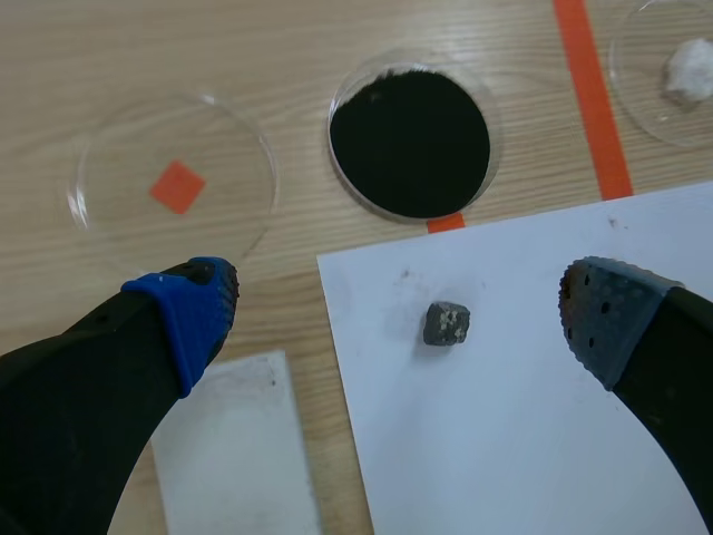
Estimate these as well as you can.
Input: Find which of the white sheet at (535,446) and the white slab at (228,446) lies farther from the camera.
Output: The white sheet
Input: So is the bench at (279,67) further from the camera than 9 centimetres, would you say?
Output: Yes
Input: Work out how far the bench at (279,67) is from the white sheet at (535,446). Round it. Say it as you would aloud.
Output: Twenty-three centimetres
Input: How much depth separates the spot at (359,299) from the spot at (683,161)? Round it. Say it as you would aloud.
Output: Four centimetres
